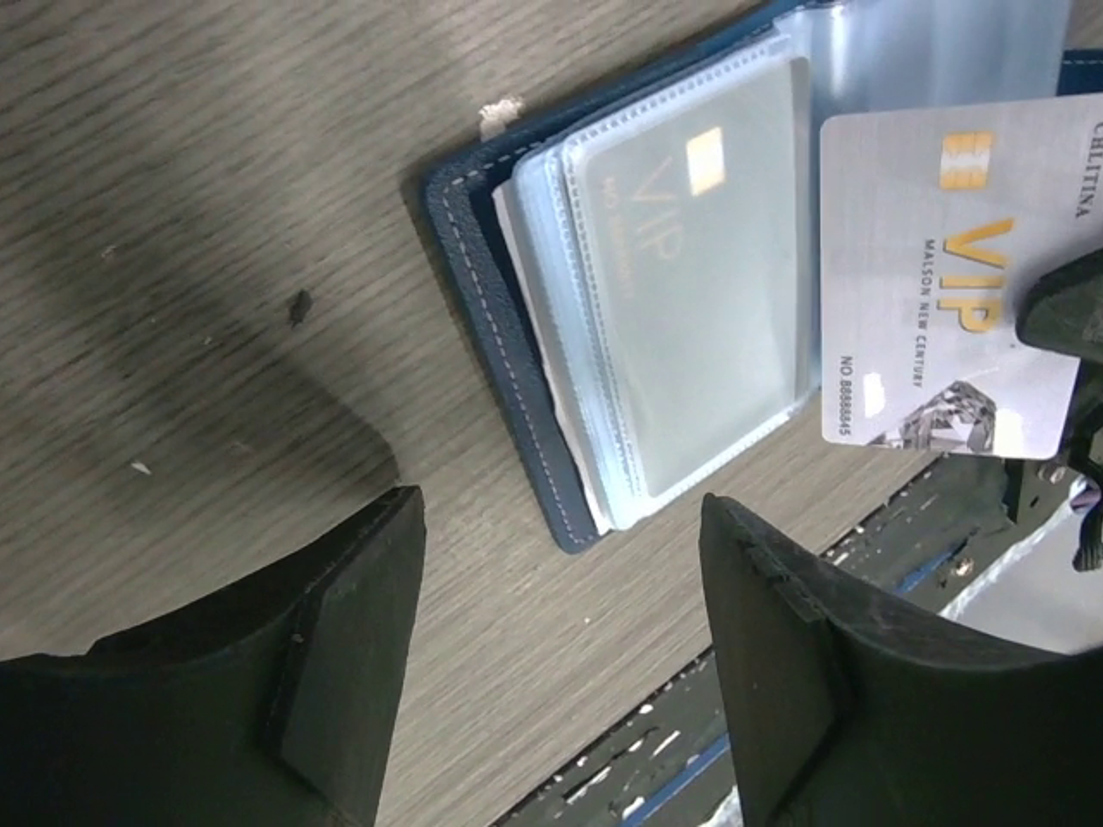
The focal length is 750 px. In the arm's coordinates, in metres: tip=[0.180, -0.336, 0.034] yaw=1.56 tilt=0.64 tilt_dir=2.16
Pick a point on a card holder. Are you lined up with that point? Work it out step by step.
Card holder: pixel (1102, 69)
Going straight down, the gripper lands at: (512, 462)
Error right in the picture ≈ 0.150 m
Error up in the picture ≈ 0.074 m
Picture right, in the arm's axes = (cos(yaw), sin(yaw)) = (cos(1.56), sin(1.56)) = (0.011, 1.000)
Picture up, in the arm's axes = (-sin(yaw), cos(yaw)) = (-1.000, 0.011)
Move = error right * picture right + error up * picture up = 0.150 * (0.011, 1.000) + 0.074 * (-1.000, 0.011) = (-0.072, 0.151) m
Target = tip + move = (0.180, -0.336) + (-0.072, 0.151) = (0.108, -0.185) m
Length of the move = sqrt((-0.072)^2 + 0.151^2) = 0.167 m
Lined up (within 0.02 m)? 0.167 >= 0.02, so no
